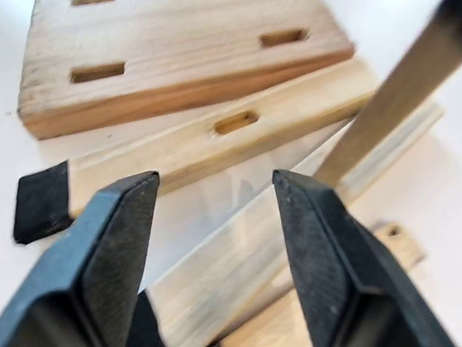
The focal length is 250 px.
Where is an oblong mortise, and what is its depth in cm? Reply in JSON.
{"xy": [245, 118], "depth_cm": 16.4}
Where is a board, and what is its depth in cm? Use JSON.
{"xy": [120, 52], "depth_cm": 17.5}
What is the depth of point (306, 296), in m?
0.071
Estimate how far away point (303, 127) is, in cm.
16.3
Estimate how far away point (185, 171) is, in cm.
14.4
